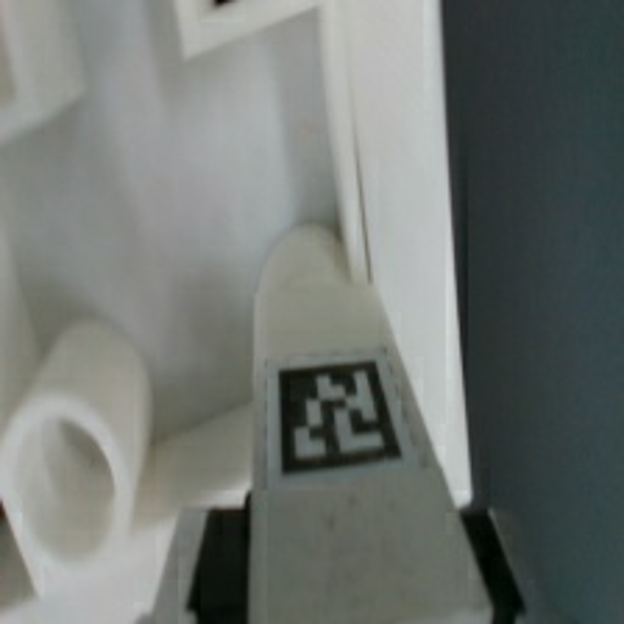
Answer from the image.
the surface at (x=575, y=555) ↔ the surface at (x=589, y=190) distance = 8.3 cm
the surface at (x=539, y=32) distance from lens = 12.5 cm
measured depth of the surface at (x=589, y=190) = 13.7 cm
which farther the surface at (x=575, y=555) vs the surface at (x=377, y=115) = the surface at (x=575, y=555)
